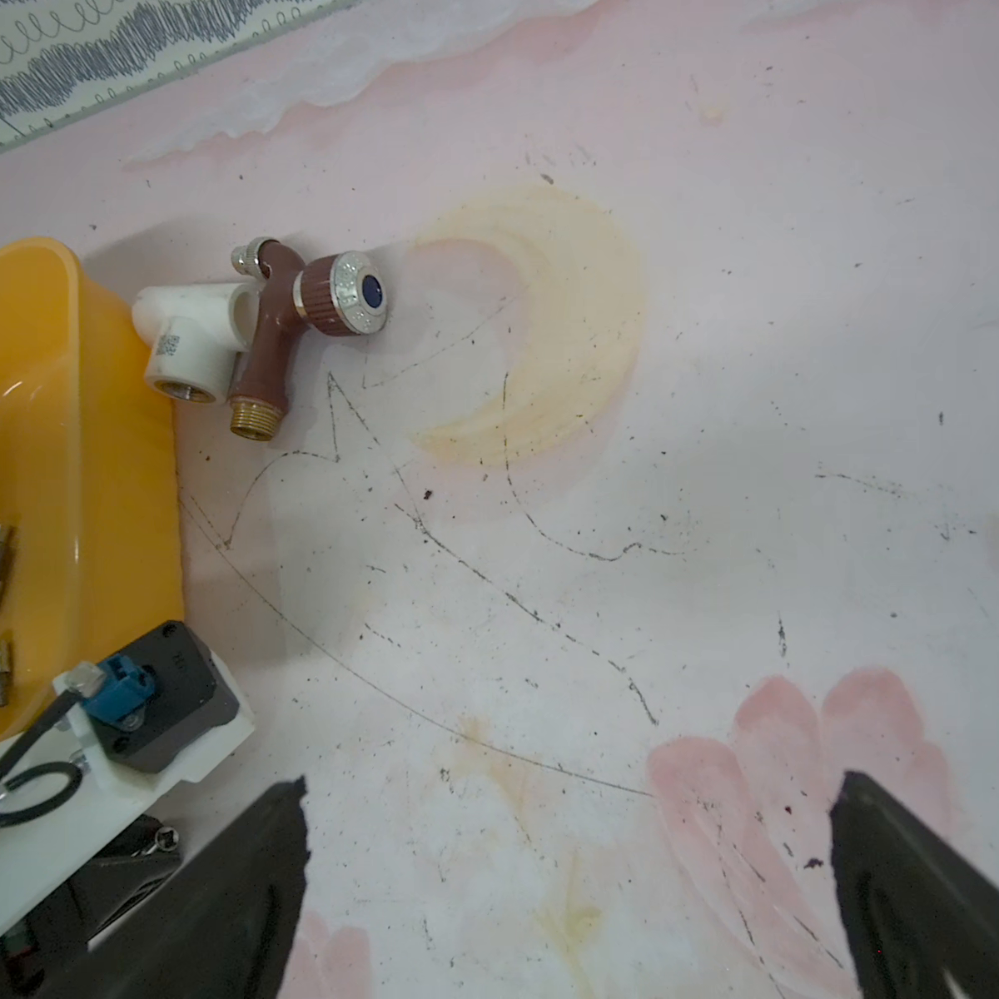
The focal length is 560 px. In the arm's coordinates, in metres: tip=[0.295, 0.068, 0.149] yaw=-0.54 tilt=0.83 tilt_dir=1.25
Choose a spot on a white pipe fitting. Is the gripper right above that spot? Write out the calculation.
White pipe fitting: at (196, 320)
Spot straight below the gripper: (645, 746)
Error right in the image: about -0.222 m
Error up in the image: about 0.190 m
Image right, in the arm's axes = (cos(yaw), sin(yaw)) = (cos(-0.54), sin(-0.54)) = (0.858, -0.514)
Image up, in the arm's axes = (-sin(yaw), cos(yaw)) = (0.514, 0.858)
Move = error right * image right + error up * image up = -0.222 * (0.858, -0.514) + 0.190 * (0.514, 0.858) = (-0.093, 0.277) m
New position = tip + move = (0.295, 0.068) + (-0.093, 0.277) = (0.202, 0.345) m
Distance to move = sqrt((-0.093)^2 + 0.277^2) = 0.292 m
Lined up (within 0.02 m)? 0.292 >= 0.02, so no
